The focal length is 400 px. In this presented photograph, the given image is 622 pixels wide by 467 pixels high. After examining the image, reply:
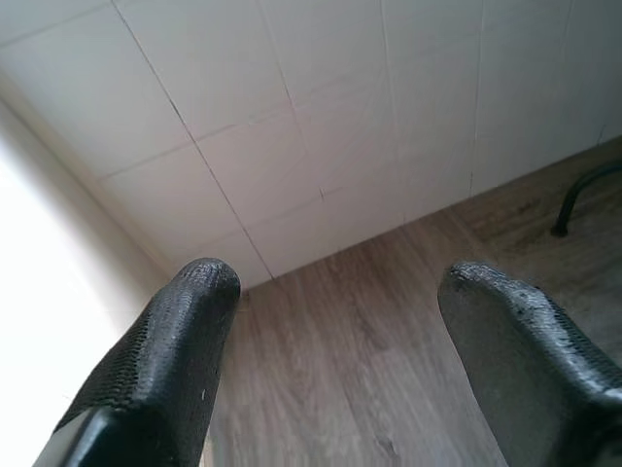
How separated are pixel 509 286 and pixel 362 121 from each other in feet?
2.50

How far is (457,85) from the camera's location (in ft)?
2.67

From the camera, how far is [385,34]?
69.0 centimetres

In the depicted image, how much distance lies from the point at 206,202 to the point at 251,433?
1.579ft

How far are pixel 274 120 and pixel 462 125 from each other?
0.43 m

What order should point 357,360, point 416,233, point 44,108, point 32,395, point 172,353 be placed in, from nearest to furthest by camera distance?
point 172,353
point 32,395
point 44,108
point 357,360
point 416,233

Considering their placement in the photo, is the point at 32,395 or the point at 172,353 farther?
the point at 32,395

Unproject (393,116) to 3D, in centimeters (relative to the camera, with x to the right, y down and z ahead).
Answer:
(15.9, -24.0, 81.5)

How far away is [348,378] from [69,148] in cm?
67.7

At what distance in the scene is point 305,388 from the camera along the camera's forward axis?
83.8 cm

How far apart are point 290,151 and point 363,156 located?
169 millimetres

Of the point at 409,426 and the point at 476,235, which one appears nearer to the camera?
the point at 409,426

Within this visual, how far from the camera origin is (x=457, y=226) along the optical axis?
1.02 m

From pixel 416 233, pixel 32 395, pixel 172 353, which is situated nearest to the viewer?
pixel 172 353

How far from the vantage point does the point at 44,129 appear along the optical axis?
0.62m

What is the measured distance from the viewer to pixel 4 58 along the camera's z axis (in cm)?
54.1

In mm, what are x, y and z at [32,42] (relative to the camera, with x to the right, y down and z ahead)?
(-389, -261, 538)

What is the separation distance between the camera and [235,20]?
0.60 metres

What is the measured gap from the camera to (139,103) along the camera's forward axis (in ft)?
2.09

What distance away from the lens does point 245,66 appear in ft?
2.14

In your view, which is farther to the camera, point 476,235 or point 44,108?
point 476,235

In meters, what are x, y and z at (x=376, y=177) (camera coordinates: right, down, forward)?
(0.139, -0.127, 0.912)

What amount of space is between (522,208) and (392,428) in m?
0.63
